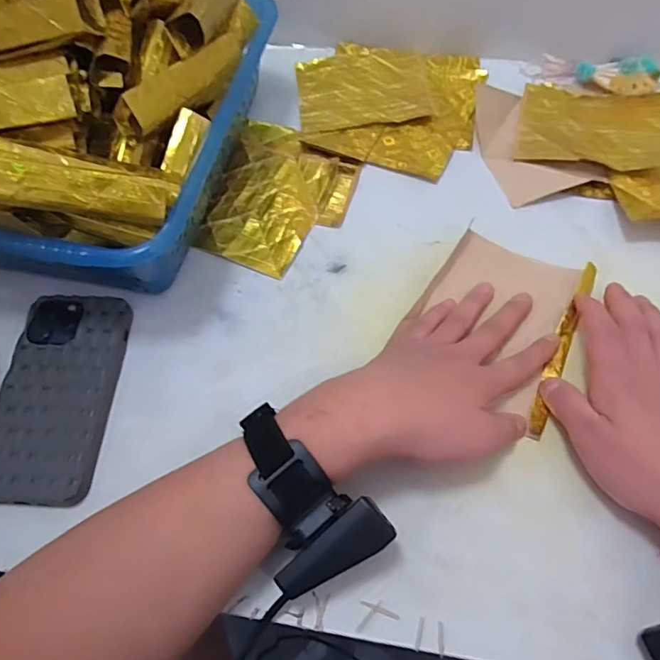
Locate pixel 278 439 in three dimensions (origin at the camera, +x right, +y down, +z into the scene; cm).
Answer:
(-2.9, 6.2, 28.6)

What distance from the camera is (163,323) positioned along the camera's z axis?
41.0 cm

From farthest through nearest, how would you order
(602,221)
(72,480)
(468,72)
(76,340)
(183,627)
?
(468,72)
(602,221)
(76,340)
(72,480)
(183,627)

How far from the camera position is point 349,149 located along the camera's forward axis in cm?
50.4

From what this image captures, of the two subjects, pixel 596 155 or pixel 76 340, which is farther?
pixel 596 155

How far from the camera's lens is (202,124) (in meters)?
0.410

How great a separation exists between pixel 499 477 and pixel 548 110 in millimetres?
365

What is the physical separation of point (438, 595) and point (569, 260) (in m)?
0.292

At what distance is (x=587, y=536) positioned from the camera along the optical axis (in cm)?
32.7

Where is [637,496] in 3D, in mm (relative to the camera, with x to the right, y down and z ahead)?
(179, 97, 304)

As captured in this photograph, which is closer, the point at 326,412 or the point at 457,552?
the point at 326,412

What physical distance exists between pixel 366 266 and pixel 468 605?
262 mm

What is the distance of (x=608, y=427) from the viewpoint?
324 millimetres

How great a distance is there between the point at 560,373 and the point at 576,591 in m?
0.148

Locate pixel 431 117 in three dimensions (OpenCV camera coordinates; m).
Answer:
(0.097, -0.205, 0.523)

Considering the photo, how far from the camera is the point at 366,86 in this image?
54.8cm

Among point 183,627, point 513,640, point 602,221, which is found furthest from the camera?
point 602,221

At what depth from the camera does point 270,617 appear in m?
0.295

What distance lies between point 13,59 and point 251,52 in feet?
0.606

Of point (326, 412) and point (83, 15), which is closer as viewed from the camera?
point (326, 412)

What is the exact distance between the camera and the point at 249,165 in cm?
49.8

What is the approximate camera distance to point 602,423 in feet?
1.071

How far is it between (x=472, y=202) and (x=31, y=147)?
0.349 metres
